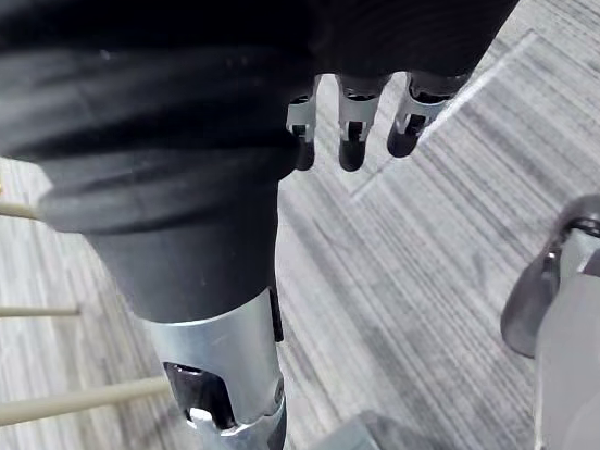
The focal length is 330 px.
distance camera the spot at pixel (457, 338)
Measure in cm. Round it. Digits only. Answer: 43
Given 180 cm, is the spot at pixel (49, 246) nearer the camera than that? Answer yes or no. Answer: Yes
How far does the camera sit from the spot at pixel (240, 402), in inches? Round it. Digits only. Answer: 3
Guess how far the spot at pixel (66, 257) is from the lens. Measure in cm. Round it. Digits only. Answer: 100
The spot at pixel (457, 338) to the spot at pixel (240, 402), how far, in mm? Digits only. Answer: 441
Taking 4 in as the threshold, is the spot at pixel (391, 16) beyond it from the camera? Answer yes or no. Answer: No
